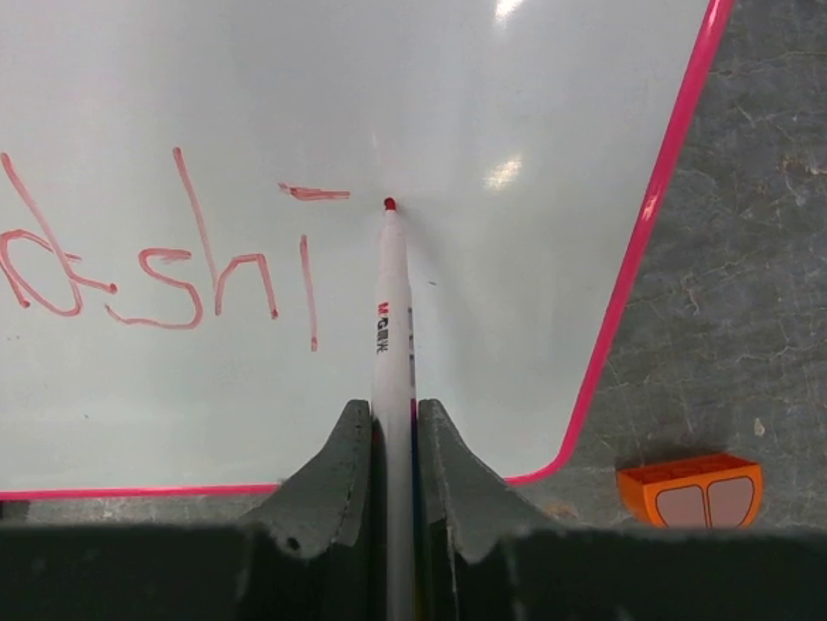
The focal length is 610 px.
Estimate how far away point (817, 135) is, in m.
0.342
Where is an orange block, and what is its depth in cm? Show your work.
Pixel: (693, 492)
Opposite edges: (619, 489), (762, 489)
Size in the image = 762 − 619 = 143 px
Actual size ≈ 6.9 cm
Distance from the camera = focal length × actual size / size in the image = 610 × 6.9 / 143 = 29.4 cm
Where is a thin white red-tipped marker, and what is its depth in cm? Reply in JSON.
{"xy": [392, 397], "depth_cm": 13.3}
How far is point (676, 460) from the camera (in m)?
0.336
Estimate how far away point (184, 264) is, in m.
0.183
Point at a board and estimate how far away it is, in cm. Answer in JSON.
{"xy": [105, 169], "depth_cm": 16.0}
